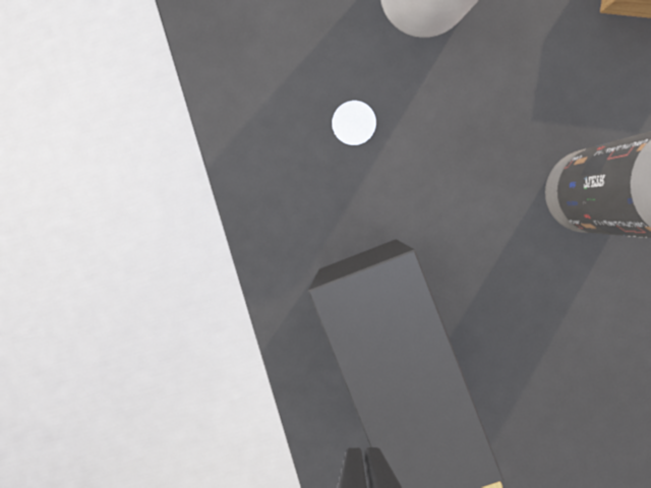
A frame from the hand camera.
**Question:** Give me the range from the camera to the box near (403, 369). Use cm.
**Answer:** 19

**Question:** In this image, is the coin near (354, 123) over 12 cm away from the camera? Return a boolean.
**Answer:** true

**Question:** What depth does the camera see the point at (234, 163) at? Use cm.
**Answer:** 27

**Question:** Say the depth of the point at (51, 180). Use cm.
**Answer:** 97

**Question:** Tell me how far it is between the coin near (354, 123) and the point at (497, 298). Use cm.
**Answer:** 13

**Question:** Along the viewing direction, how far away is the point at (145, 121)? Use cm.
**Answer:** 95

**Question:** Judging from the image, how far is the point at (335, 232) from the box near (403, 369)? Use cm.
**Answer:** 10

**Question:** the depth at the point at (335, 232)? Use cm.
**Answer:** 27

